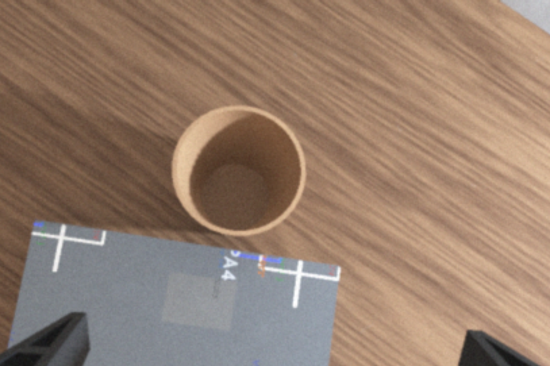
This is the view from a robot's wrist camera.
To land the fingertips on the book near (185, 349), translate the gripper 0.057 m left, 0.133 m down and 0.181 m forward.
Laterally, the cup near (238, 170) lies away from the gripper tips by 0.019 m left.
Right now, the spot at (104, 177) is 0.290 m from the gripper tips.
